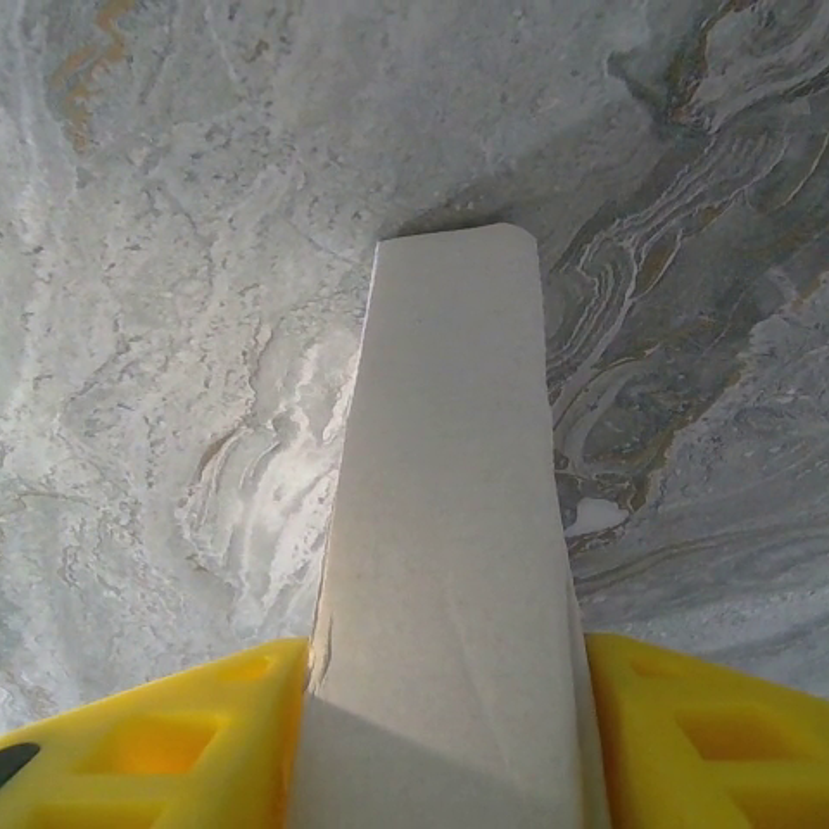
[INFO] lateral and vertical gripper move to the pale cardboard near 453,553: 0 cm to the right; 2 cm up
